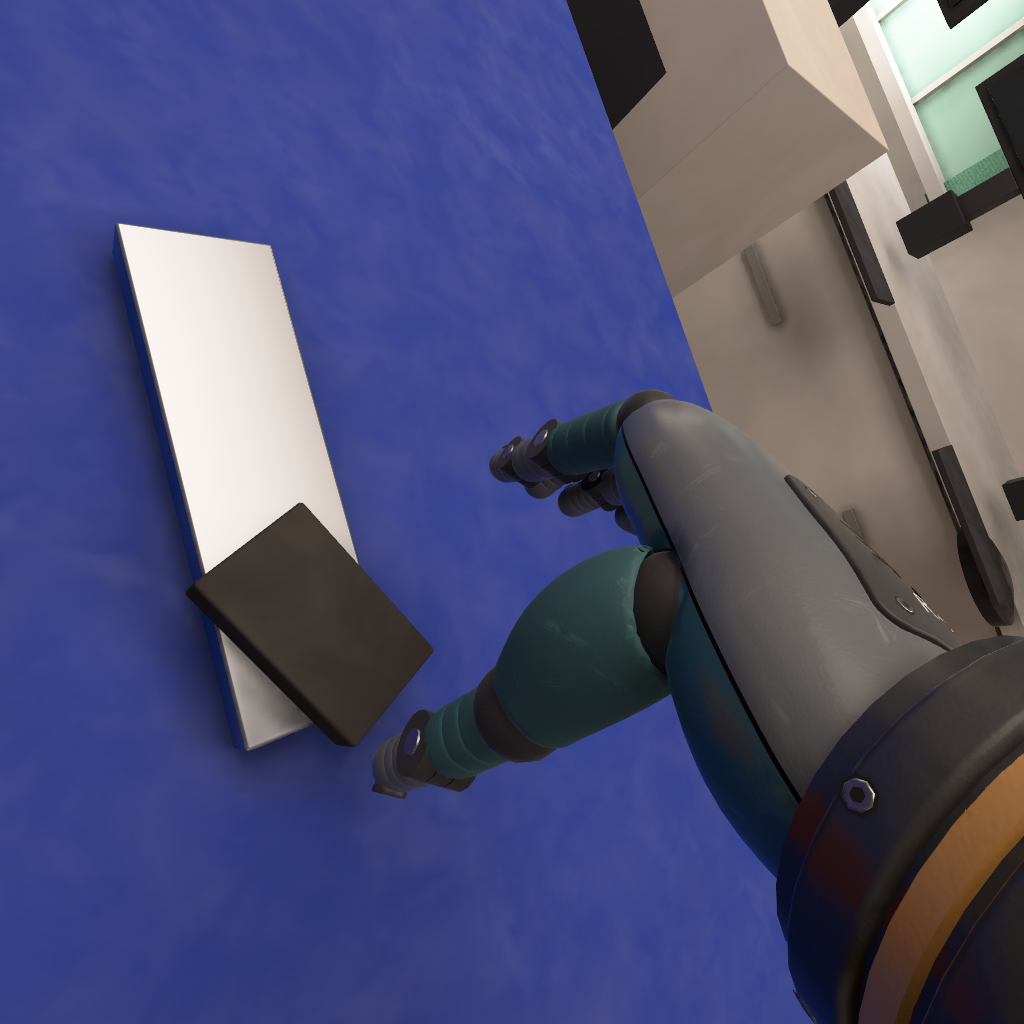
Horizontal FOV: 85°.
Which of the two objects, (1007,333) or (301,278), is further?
(1007,333)

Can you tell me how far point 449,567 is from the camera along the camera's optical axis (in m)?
0.36

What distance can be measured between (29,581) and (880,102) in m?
4.14

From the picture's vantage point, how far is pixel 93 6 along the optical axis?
32.0 cm

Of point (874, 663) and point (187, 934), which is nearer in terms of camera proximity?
point (874, 663)

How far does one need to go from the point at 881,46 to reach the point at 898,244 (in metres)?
1.81

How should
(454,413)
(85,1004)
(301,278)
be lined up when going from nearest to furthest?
(85,1004) < (301,278) < (454,413)

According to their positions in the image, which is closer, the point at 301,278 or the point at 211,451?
the point at 211,451

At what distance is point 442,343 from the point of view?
0.41 meters

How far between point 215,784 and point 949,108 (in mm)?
3924

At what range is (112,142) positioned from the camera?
1.002 ft

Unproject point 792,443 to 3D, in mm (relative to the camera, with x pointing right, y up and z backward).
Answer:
(907, 222, -1809)

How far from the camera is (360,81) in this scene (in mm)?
433

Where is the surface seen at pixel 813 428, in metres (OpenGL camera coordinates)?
(0.946, 0.262, -1.755)

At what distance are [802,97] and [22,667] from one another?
1108 mm

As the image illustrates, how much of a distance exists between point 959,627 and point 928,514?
324mm

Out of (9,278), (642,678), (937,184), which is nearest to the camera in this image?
(642,678)

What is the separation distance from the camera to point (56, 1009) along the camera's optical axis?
207 millimetres

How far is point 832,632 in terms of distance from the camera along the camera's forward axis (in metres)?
0.07

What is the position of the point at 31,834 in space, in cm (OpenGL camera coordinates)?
(-18.5, -12.4, -21.6)

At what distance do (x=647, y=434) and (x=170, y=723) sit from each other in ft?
0.82

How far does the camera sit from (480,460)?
1.323 ft

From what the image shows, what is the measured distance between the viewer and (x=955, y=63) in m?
2.67
